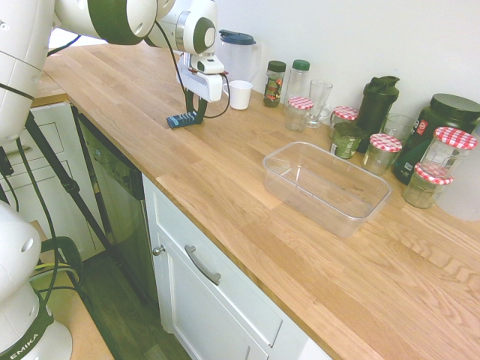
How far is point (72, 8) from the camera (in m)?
0.339
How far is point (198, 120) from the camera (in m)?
0.924
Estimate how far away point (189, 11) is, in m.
0.703
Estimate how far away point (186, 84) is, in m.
0.910
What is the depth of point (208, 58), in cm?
82.1
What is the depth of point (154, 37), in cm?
72.2
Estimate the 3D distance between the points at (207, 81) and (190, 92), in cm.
13.9
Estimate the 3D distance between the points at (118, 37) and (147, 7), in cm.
5.0
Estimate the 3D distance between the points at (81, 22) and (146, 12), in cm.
7.9
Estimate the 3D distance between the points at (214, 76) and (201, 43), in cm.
11.2
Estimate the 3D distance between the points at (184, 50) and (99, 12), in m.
0.427
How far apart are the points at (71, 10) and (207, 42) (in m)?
0.437
